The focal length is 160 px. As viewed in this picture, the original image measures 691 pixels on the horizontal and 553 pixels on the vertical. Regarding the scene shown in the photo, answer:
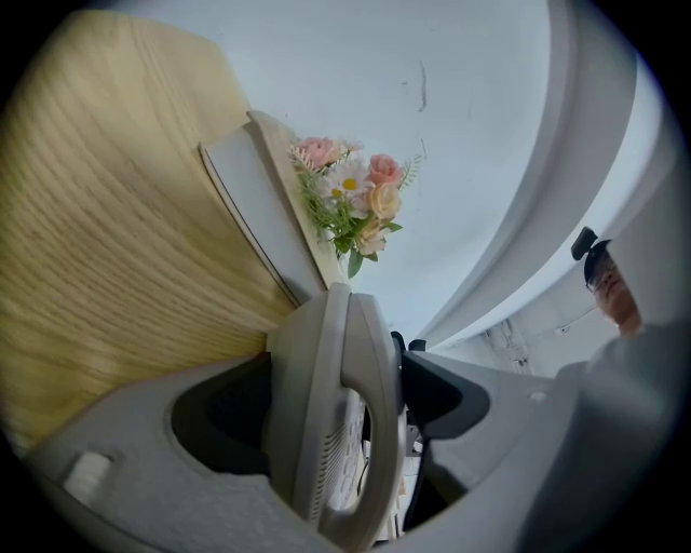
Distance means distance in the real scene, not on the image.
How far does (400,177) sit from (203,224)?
0.600ft

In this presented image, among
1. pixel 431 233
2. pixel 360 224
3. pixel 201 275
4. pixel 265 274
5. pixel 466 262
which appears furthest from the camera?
pixel 466 262

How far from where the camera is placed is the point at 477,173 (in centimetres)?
27.6

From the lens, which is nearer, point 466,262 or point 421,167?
point 421,167

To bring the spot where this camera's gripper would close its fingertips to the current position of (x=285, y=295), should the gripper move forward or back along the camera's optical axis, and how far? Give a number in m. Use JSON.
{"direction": "forward", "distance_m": 0.054}

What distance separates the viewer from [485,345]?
8.168 ft

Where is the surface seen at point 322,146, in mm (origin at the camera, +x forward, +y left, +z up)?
(137, 22, 127)

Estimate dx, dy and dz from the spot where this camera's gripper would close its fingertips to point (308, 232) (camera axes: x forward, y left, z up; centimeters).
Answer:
(2.0, 3.7, 8.8)

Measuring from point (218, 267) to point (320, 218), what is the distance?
0.095 m

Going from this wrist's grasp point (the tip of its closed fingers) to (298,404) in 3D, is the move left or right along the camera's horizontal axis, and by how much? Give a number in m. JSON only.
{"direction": "left", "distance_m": 0.029}

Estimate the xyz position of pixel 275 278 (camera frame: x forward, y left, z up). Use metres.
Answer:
(0.150, 0.065, -0.004)

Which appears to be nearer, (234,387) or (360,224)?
(234,387)

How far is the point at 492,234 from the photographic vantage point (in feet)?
1.513

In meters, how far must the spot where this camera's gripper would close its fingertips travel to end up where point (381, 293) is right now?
0.552

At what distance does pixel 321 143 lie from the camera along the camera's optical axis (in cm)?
13.7

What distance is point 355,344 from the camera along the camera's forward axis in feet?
0.242

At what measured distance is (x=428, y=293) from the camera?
0.745 meters

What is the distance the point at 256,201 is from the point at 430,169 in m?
0.326

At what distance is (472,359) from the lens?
2417 mm

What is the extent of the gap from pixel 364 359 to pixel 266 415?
0.065 meters

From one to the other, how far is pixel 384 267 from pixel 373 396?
0.465 m

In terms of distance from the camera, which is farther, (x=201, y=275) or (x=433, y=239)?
(x=433, y=239)

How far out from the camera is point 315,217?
14.5cm

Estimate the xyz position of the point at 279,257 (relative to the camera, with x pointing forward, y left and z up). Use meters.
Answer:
(0.138, 0.057, 0.015)

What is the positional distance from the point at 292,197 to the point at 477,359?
383.1cm

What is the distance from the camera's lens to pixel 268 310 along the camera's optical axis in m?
0.129

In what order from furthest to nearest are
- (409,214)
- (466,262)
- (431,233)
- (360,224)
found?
1. (466,262)
2. (431,233)
3. (409,214)
4. (360,224)
